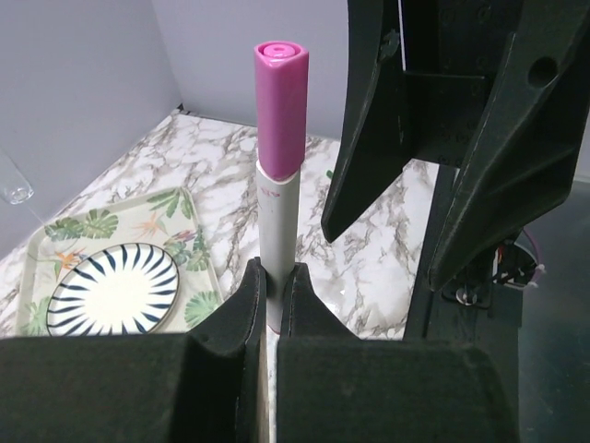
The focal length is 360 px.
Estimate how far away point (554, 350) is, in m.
0.490
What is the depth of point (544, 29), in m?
0.114
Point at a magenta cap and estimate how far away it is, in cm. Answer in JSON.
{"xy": [281, 62], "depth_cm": 7.6}
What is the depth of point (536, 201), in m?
0.154
